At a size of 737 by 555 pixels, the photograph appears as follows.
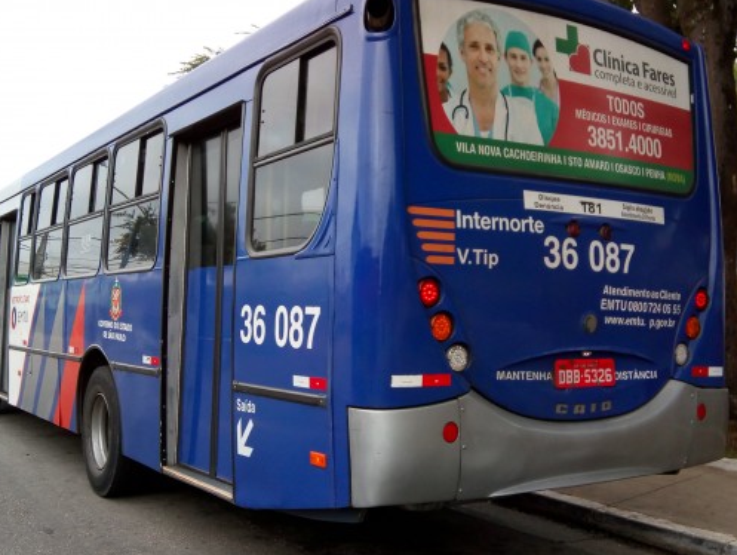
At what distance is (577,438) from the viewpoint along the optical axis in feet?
14.4

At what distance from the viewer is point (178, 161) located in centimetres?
597

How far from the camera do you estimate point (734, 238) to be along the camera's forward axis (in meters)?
8.28

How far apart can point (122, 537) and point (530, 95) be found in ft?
13.0

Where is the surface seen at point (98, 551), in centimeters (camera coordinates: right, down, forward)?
(-174, 176, 546)

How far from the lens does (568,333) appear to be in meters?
4.44

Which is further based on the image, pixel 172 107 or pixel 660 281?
pixel 172 107

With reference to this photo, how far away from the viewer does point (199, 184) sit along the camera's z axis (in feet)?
19.2

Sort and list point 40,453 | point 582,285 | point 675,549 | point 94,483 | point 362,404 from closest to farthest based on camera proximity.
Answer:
1. point 362,404
2. point 582,285
3. point 675,549
4. point 94,483
5. point 40,453

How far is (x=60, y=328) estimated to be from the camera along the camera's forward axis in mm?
8078

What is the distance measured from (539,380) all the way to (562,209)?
0.93 m

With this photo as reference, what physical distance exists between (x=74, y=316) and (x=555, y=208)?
4.97 meters

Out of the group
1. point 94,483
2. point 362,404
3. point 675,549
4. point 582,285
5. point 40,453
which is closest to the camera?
point 362,404

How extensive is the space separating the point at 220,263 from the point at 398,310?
1883 mm

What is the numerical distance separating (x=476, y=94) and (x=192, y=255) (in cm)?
248

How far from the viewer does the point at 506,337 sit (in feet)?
13.8

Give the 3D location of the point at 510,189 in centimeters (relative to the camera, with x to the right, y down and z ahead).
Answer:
(73, -45, 430)

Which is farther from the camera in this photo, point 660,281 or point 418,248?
point 660,281

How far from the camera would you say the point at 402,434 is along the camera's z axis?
12.5ft

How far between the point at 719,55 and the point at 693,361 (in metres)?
4.36

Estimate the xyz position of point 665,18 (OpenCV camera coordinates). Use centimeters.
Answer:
(305, -266, 855)

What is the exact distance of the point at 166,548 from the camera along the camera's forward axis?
18.2 ft

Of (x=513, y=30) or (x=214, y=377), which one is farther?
(x=214, y=377)
